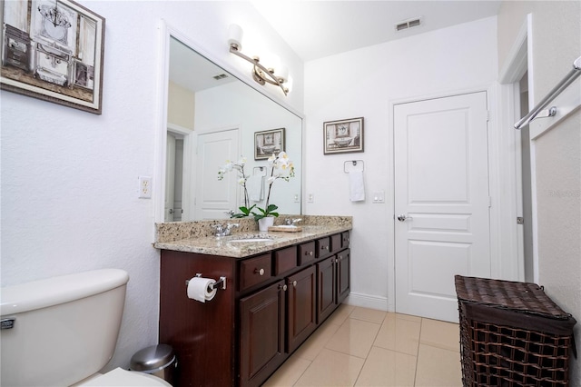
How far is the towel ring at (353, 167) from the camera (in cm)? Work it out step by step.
Edge pixels: (343, 167), (364, 165)
Real span ~ 22.1 cm
Apparent span = sqrt((364 - 343)**2 + (167 - 165)**2) = 21 px
Focal length ~ 260 px
Depth = focal length * real span / apparent span = 260 * 22.1 / 21 = 273.6 cm
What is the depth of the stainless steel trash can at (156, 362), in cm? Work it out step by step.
Edge pixels: (130, 358), (175, 374)
Real span ~ 21.5 cm
Apparent span = sqrt((175 - 130)**2 + (374 - 358)**2) = 48 px
Depth = focal length * real span / apparent span = 260 * 21.5 / 48 = 116.5 cm
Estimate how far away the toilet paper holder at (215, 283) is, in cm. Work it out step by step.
Edge pixels: (185, 280), (226, 283)
Real span ~ 18.7 cm
Apparent span = sqrt((226 - 185)**2 + (283 - 280)**2) = 41 px
Depth = focal length * real span / apparent span = 260 * 18.7 / 41 = 118.6 cm
